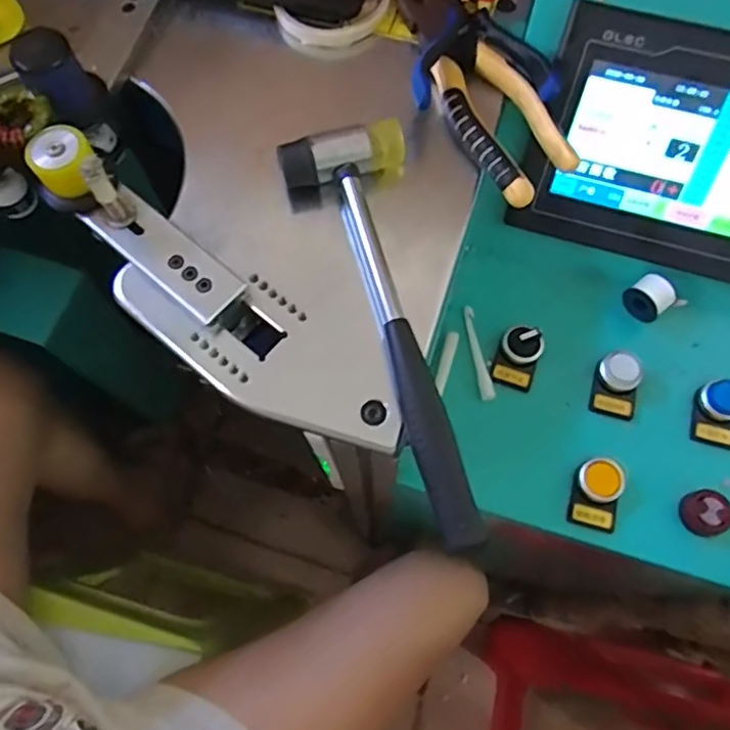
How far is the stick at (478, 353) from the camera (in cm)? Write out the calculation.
Opposite edges: (466, 305), (489, 400)
True span ≈ 7.1 cm
Span in the image = √((489 − 466)² + (400 − 305)²) = 98 px
Focal length ≈ 610 px
Depth = focal length × true span / span in the image = 610 × 7.1 / 98 = 44.2 cm
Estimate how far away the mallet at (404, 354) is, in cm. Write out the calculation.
Opposite edges: (360, 125), (451, 552)
True span ≈ 25.0 cm
Span in the image = √((451 − 360)² + (552 − 125)²) = 437 px
Depth = focal length × true span / span in the image = 610 × 25.0 / 437 = 34.9 cm
